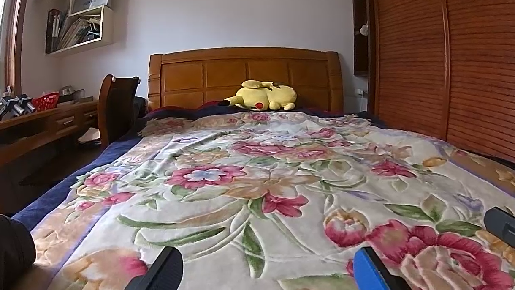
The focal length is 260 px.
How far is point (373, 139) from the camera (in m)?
1.013
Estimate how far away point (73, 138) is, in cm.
127.6
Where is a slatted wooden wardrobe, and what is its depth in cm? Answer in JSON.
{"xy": [441, 5], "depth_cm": 80.8}
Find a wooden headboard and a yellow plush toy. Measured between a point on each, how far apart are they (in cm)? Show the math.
Wooden headboard: pixel (188, 78), depth ≈ 161.4 cm
Yellow plush toy: pixel (256, 95), depth ≈ 152.7 cm
Gap in the image plane ≈ 50.5 cm
Depth gap = 161.4 − 152.7 = 8.7 cm
Distance = √(gap in the image plane² + depth gap²) = √(50.5² + 8.7²) = 51.2 cm
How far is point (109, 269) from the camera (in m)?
0.292
